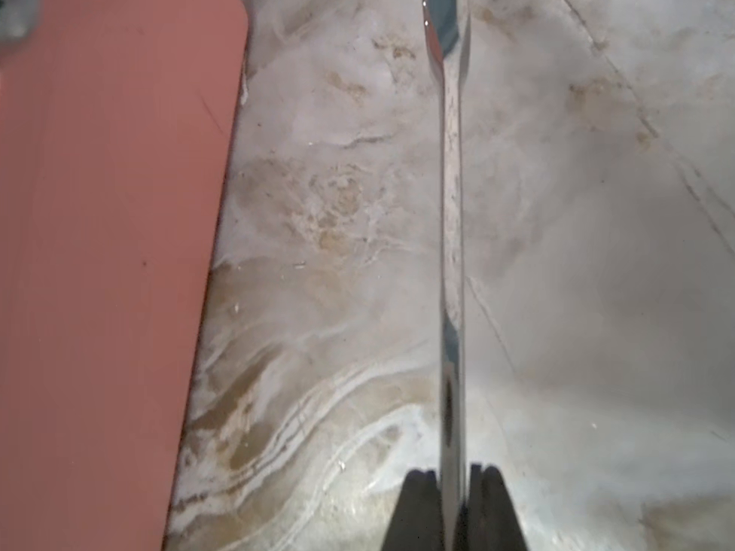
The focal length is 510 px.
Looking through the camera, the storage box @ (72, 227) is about 136 millimeters away.
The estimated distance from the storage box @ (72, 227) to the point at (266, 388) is 80 millimeters.
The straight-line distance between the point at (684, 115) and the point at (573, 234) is 46 millimeters.
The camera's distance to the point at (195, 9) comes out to 158 millimeters.
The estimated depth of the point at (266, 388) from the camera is 189 millimeters.
